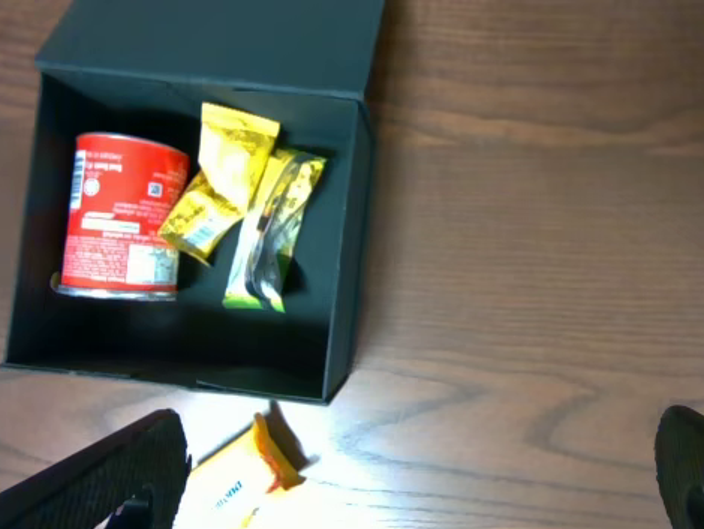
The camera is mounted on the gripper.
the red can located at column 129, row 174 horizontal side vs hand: left
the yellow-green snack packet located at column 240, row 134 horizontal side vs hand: left
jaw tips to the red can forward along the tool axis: 22.1 centimeters
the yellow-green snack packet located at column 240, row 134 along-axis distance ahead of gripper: 25.6 centimeters
